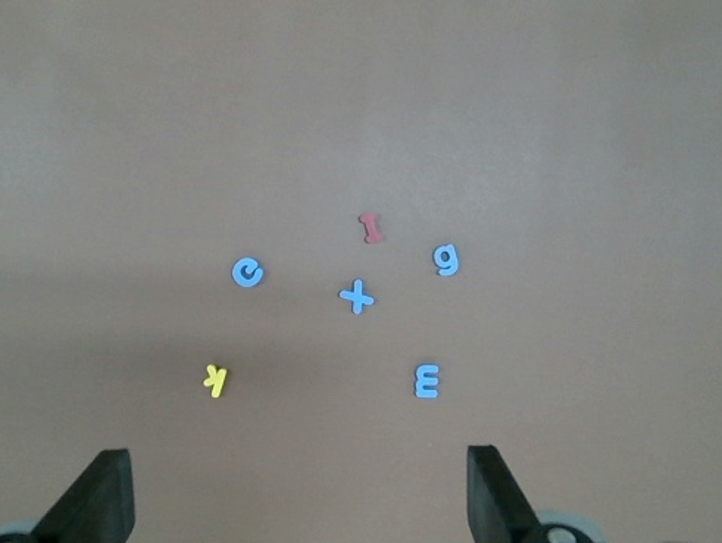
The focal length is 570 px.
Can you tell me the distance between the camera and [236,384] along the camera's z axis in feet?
2.098

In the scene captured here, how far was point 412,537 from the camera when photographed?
0.659 m

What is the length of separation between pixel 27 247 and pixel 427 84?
0.481 meters

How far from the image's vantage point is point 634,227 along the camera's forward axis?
635 millimetres

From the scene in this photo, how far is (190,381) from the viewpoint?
0.638 m

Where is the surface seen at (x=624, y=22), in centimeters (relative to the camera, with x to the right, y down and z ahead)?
(28.6, -27.1, 61.6)

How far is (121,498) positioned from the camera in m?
0.142

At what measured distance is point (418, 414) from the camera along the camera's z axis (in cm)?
64.7

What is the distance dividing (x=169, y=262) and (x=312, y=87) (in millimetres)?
250

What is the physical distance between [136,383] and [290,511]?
8.95 inches

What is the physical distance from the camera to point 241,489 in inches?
25.58

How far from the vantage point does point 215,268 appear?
0.628 metres

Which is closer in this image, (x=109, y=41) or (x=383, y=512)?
(x=109, y=41)

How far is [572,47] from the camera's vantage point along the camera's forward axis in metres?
0.616

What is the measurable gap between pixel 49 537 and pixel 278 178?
1.747 feet

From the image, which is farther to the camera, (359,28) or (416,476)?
(416,476)

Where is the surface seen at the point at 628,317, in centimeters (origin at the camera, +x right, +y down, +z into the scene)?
(29.7, 5.0, 64.3)

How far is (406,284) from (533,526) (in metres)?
0.518

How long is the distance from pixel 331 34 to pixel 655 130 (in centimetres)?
36.9

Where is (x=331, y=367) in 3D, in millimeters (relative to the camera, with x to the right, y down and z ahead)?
(-33, 106, 640)
